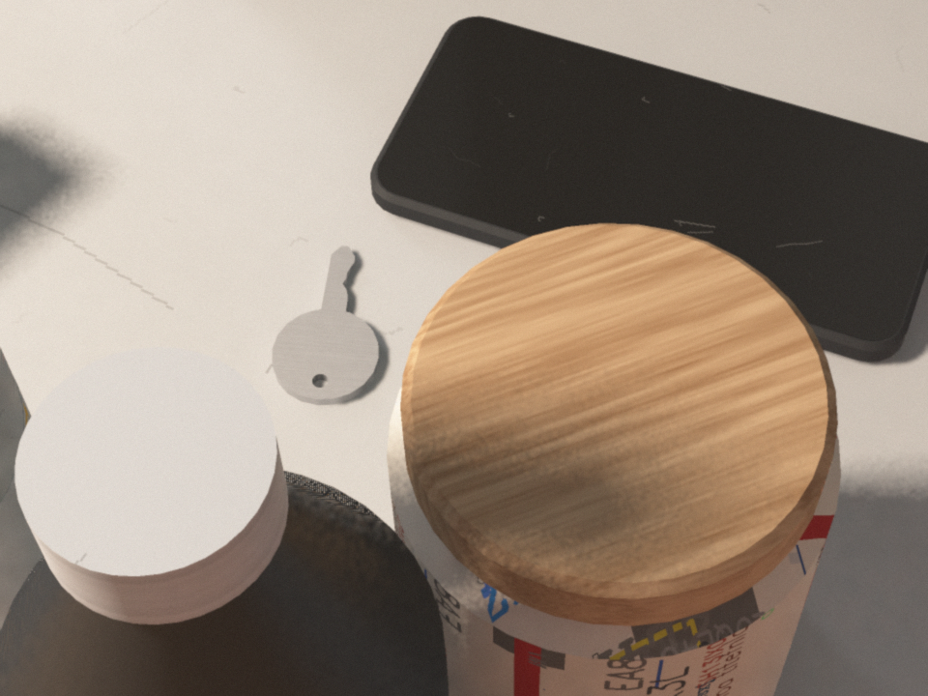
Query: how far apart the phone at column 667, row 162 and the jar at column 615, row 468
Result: 181 millimetres
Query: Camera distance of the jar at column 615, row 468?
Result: 308 millimetres
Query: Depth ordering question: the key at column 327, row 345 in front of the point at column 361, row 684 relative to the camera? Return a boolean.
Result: False
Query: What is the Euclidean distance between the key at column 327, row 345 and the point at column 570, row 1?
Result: 135 millimetres
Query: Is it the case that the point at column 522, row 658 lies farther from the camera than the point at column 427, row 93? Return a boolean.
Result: False
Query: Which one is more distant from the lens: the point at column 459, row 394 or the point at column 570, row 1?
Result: The point at column 570, row 1
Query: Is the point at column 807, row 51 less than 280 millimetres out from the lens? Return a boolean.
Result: False
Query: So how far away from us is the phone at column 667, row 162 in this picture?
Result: 473 millimetres
